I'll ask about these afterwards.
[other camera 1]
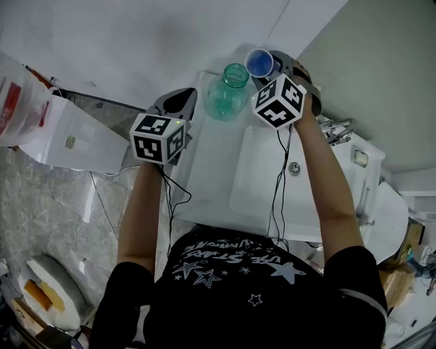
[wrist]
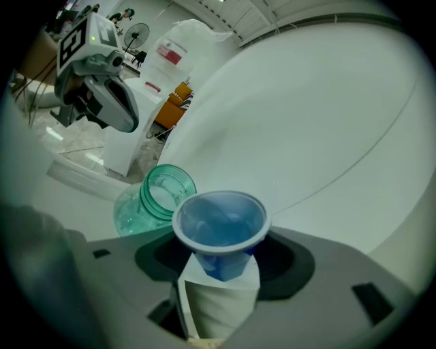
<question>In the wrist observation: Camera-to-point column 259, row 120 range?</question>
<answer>21.7 cm</answer>
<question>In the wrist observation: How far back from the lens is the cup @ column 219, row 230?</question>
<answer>10.5 cm</answer>
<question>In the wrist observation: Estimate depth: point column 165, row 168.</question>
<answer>12.3 cm</answer>
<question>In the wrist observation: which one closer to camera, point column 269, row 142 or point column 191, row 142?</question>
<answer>point column 269, row 142</answer>
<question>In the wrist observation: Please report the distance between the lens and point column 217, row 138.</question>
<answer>32.2 cm</answer>
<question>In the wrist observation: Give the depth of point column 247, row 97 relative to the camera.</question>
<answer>30.8 cm</answer>
